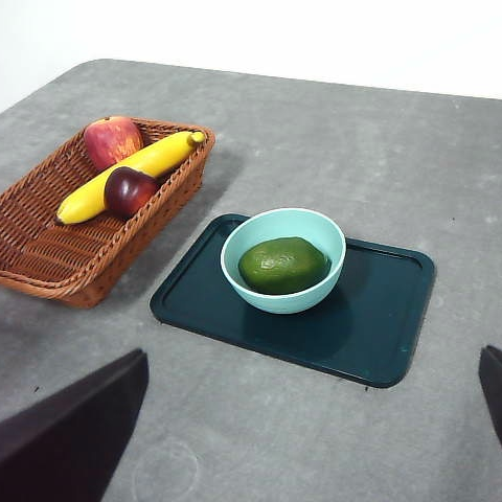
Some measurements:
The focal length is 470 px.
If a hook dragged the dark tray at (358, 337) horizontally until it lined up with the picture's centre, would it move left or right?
left
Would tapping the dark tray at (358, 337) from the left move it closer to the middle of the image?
no
